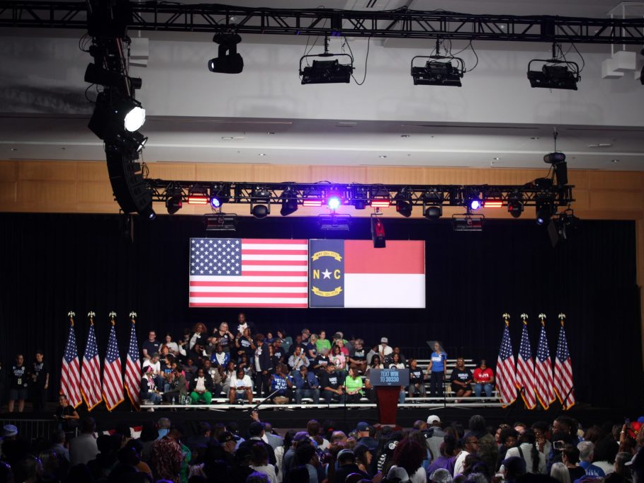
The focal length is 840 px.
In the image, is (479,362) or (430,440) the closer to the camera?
(430,440)

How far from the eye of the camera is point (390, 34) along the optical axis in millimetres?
10498

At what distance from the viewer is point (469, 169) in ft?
65.9

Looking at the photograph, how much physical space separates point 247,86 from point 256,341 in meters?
7.89

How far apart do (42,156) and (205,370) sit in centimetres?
595

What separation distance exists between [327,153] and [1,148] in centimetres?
682

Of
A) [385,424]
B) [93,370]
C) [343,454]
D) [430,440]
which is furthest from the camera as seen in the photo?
[93,370]

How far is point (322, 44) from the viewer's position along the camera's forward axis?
1352cm

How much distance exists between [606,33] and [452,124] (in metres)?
2.77

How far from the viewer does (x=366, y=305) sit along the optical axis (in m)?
20.9

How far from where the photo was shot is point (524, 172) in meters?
20.3

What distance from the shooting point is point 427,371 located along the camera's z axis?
20.1 m

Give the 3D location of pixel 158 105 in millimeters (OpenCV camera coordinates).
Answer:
(-2606, -2171, 13398)

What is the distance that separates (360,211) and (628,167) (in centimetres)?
648

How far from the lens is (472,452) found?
8306 mm

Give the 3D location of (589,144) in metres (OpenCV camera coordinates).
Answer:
(5.38, -1.94, 16.96)

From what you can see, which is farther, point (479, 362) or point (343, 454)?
point (479, 362)

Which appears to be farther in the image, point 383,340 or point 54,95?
point 383,340

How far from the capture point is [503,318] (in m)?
21.8

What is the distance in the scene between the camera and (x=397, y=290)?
21.0 m

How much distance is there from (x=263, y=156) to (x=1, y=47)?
677 centimetres

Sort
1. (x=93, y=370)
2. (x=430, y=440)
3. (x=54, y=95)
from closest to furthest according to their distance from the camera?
(x=430, y=440) < (x=54, y=95) < (x=93, y=370)

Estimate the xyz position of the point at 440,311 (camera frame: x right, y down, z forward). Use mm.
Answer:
(3069, 1829, 21879)
